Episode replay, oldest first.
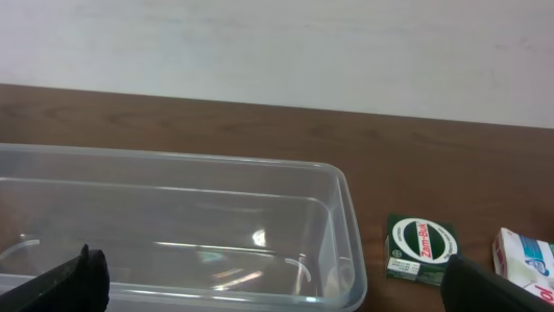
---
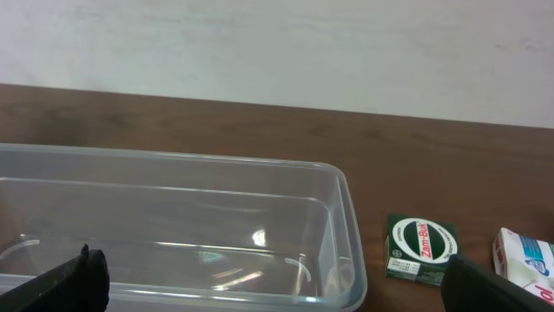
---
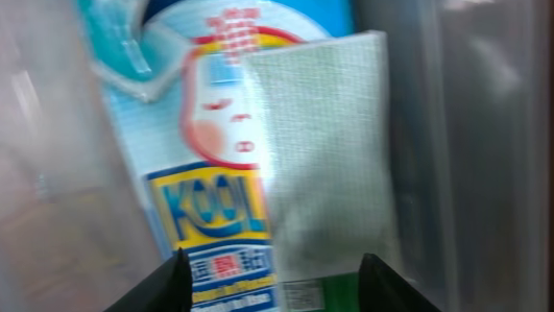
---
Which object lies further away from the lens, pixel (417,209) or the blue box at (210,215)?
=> pixel (417,209)
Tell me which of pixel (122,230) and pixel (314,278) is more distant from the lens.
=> pixel (122,230)
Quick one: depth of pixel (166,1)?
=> 12.8 centimetres
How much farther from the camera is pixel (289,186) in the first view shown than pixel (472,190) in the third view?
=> 8.5 centimetres
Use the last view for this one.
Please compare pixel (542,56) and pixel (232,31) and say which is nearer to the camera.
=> pixel (232,31)
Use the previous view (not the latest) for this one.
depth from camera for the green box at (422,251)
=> 29.4 centimetres
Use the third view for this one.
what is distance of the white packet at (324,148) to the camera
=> 11.9 centimetres
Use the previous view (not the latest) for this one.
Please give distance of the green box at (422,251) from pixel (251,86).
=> 40.1 centimetres
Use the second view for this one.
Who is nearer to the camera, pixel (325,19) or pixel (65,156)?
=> pixel (65,156)
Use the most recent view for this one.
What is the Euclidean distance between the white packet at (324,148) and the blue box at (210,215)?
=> 6.2 centimetres
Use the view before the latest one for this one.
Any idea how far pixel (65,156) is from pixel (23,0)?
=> 48.3 centimetres
